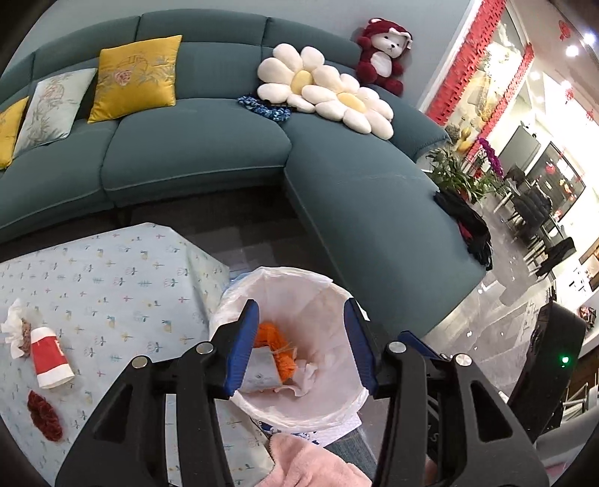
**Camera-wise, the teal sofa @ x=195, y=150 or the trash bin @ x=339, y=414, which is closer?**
Looks like the trash bin.

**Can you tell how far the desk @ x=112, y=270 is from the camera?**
Looks like 29.6 cm.

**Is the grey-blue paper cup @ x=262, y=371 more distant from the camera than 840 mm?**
no

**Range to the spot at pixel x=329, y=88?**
105.2 cm from the camera.

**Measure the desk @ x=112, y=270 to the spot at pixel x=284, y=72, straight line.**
About 117.6 cm apart.

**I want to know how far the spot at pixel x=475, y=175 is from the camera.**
About 169.3 cm from the camera.

